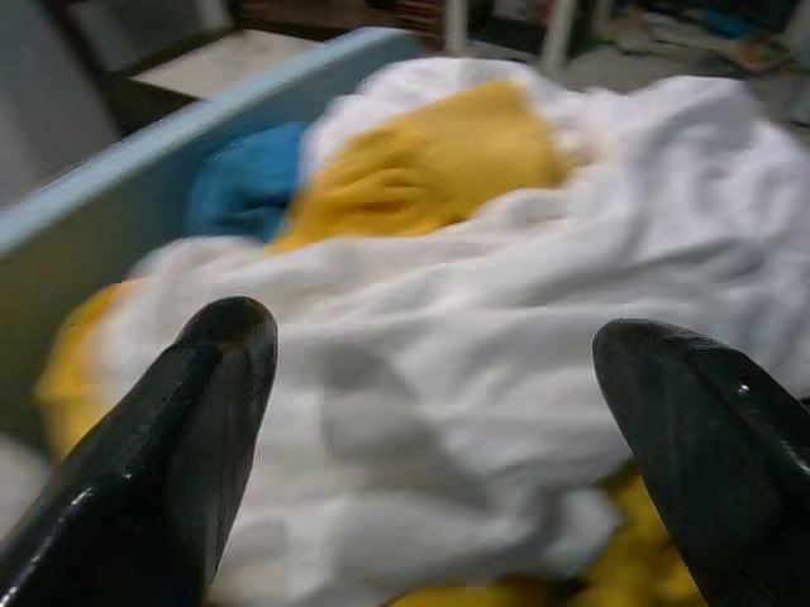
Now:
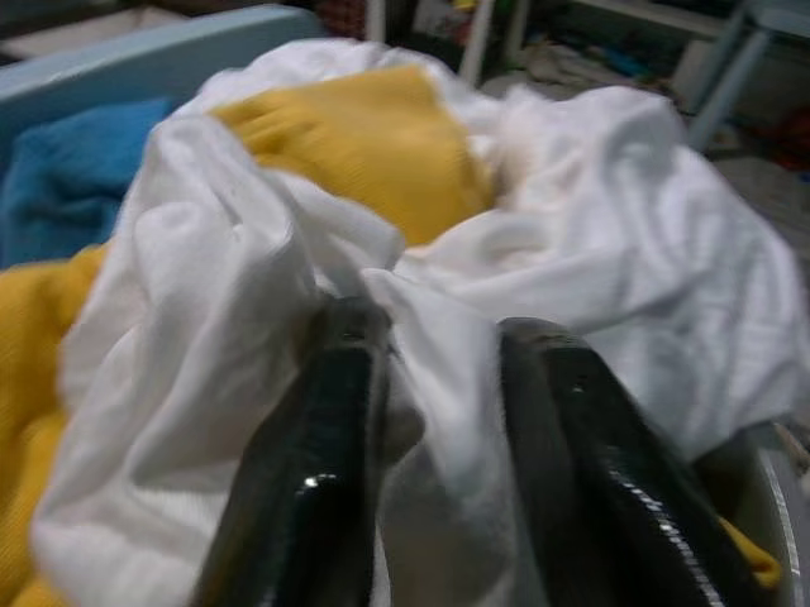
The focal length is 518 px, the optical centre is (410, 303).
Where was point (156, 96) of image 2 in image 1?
[290, 120]
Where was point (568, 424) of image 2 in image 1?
on the gripper
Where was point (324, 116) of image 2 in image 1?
[438, 132]
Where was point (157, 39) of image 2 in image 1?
[289, 73]
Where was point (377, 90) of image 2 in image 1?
[476, 104]
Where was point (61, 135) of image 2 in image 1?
[233, 160]
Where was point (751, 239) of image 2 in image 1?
out of view
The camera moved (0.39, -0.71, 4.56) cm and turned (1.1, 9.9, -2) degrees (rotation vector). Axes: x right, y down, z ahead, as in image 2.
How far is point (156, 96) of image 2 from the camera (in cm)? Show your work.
In image 1: (290, 120)
Lens distortion: small
With the camera's turn undone = (290, 120) rotated by (-1.1, -9.9, 2) degrees = (199, 115)
Parallax in x = 199 − 156 = 43 px
Pixels from centre = 199 − 410 = -211 px
Depth = (focal length × move right − pixels from centre × move ahead) / parallax = (518 × 0.39 − (-211) × 4.56) / 43 = (202.02 − (-962.16)) / 43 = 1164.18 / 43 = 27.1 cm
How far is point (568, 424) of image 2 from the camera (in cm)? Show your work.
In image 1: it moves with the camera, so can't triangulate
Estimated depth ≈ 6.5 cm
